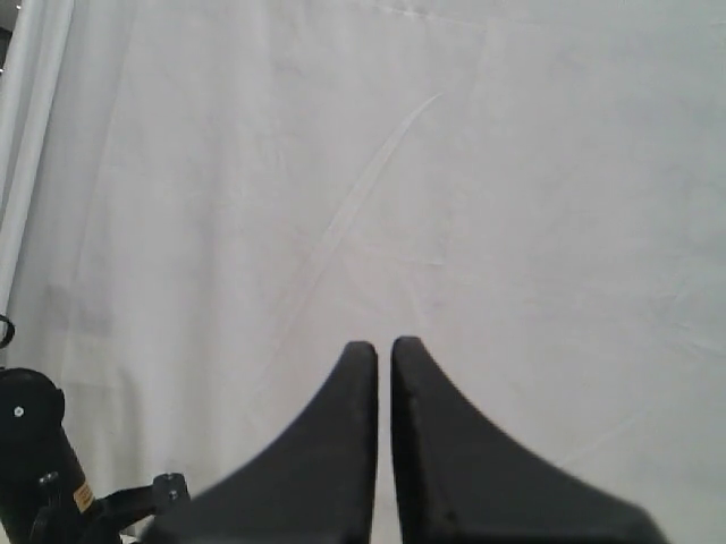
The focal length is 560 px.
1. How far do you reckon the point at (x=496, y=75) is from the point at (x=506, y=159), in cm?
11.3cm
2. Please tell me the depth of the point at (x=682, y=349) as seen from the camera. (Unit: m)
0.685m
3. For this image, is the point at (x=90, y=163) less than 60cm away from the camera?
No
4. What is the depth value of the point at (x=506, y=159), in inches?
29.0in
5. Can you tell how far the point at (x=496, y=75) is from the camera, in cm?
74.4cm
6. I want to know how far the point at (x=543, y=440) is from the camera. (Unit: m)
0.717m
